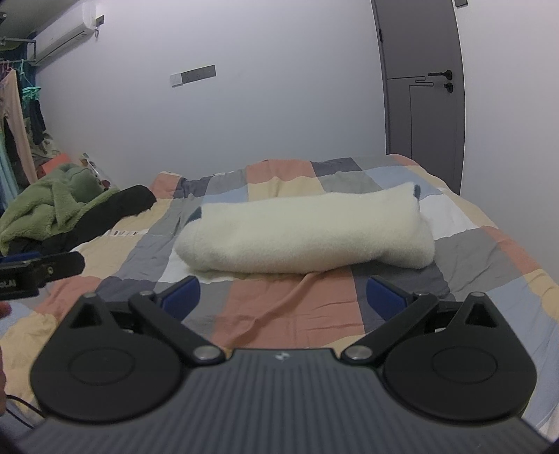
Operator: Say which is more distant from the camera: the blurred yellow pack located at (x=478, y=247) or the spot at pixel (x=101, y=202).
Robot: I'd need a view that shows the blurred yellow pack, and this one doesn't.
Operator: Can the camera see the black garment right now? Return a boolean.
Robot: True
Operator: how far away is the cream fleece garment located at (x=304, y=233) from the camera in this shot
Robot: 40.2 cm
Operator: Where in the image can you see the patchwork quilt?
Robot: (x=289, y=307)
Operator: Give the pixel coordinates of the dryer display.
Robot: I don't see the dryer display anywhere in the frame.
